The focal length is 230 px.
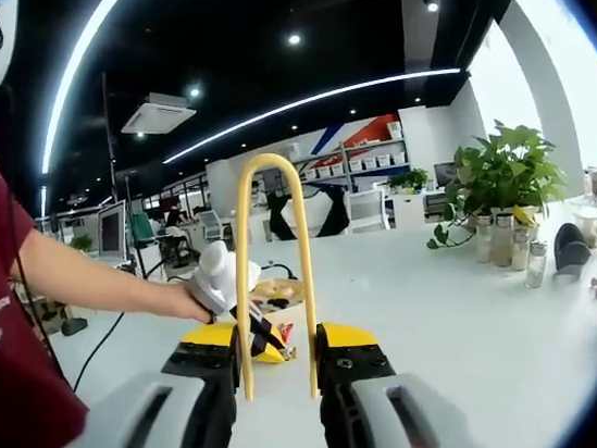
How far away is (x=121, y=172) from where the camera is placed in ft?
5.49

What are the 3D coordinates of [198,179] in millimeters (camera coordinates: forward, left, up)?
(5354, 2527, 1124)

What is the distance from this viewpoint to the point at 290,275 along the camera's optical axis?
0.63 metres

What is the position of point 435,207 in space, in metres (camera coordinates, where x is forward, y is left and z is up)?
(3.175, -2.189, 0.256)

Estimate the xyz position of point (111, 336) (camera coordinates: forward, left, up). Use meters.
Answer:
(0.370, 0.451, -0.285)

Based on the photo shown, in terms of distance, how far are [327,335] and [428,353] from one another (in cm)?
27.4

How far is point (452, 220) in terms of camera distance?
54.6 centimetres

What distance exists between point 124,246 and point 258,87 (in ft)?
11.31

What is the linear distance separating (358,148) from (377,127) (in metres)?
0.70

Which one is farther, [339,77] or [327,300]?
[339,77]

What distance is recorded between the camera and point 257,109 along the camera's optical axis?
157.99 inches

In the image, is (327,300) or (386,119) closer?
(327,300)

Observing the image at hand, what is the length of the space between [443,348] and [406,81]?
454.7 cm

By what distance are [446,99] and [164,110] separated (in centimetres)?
537.2

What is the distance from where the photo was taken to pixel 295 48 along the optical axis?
2.37 metres

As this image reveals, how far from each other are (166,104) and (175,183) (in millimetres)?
3208

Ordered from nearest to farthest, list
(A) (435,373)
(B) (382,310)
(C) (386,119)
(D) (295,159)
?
(A) (435,373) → (B) (382,310) → (C) (386,119) → (D) (295,159)

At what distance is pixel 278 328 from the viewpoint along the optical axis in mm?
389

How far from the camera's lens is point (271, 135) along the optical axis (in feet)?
17.49

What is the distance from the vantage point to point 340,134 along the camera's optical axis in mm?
5033

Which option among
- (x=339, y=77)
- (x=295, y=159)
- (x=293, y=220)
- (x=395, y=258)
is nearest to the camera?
(x=395, y=258)

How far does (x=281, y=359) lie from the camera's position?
0.978 feet

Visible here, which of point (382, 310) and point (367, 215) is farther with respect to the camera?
point (367, 215)
